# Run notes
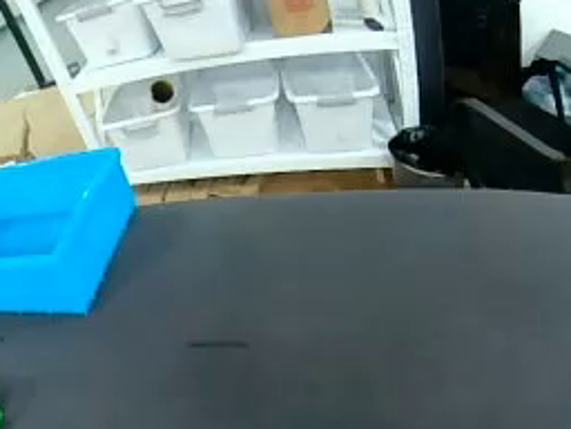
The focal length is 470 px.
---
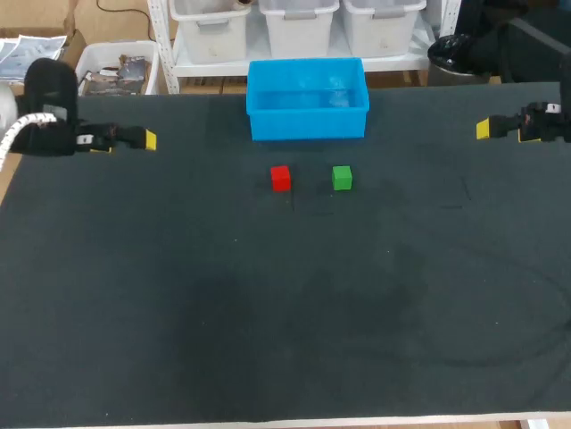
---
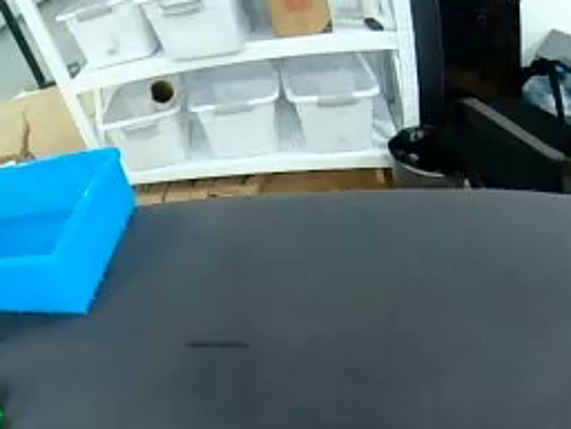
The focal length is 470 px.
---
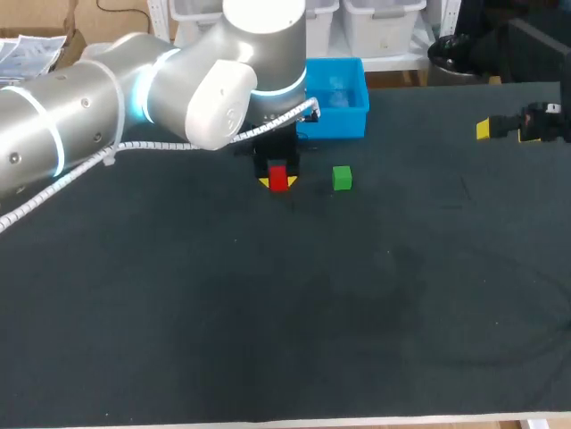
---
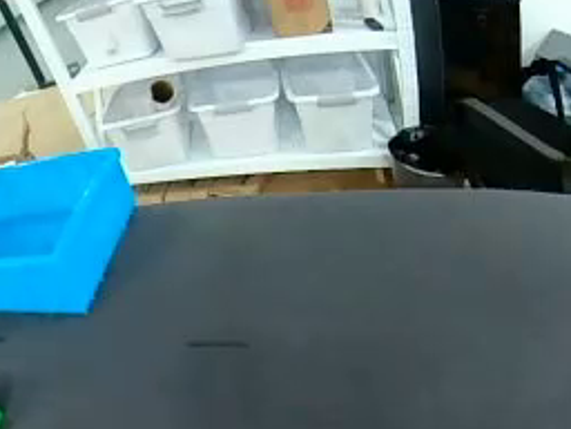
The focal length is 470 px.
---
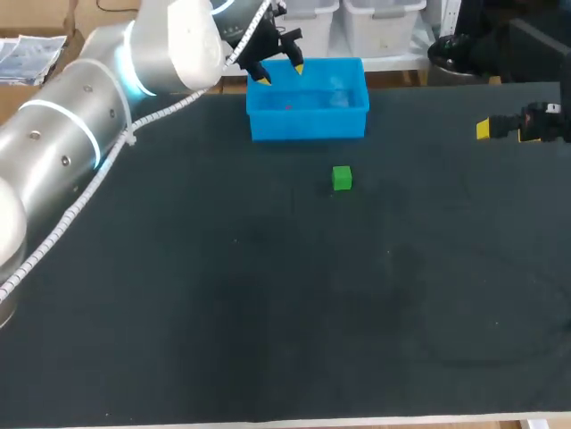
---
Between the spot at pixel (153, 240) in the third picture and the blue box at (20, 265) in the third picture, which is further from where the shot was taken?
the spot at pixel (153, 240) in the third picture

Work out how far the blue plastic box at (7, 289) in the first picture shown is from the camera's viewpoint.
roughly 0.356 m

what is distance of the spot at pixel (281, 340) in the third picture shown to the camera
roughly 0.333 m

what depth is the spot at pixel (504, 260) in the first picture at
roughly 0.373 m

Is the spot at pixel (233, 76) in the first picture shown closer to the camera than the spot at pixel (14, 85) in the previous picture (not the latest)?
yes

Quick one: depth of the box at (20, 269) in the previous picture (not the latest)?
roughly 0.334 m

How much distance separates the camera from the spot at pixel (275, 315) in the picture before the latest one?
roughly 0.353 m

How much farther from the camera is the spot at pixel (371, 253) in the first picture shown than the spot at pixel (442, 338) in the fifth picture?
0.074 m

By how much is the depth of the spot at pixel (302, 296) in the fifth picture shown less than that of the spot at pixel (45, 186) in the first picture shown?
0.113 m

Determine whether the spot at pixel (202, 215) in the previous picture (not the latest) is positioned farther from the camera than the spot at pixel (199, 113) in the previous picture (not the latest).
no

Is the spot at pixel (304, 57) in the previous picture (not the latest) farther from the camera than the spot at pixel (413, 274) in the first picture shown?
yes

